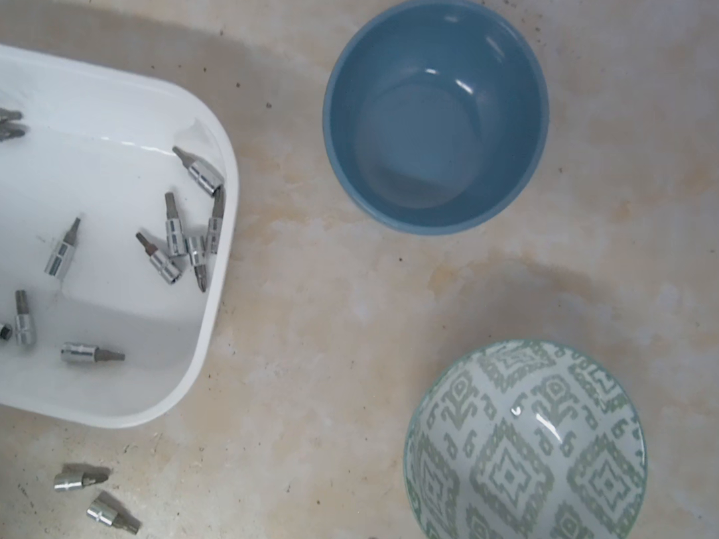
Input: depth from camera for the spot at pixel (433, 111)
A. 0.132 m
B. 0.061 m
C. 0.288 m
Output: C. 0.288 m
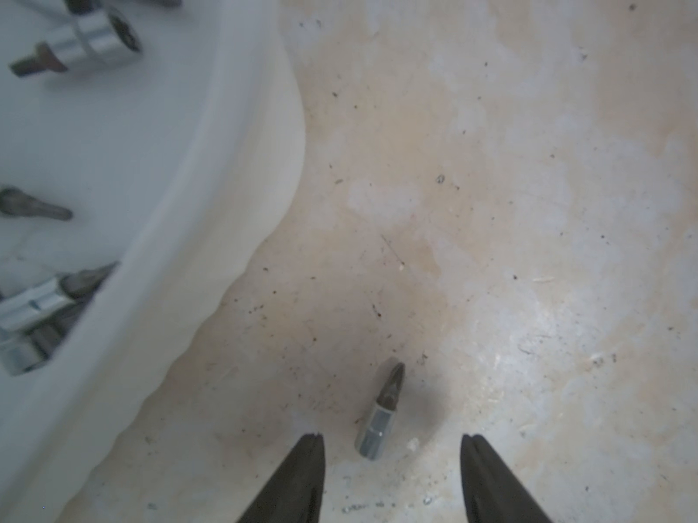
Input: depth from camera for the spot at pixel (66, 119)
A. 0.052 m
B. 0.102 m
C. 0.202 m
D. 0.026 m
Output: B. 0.102 m
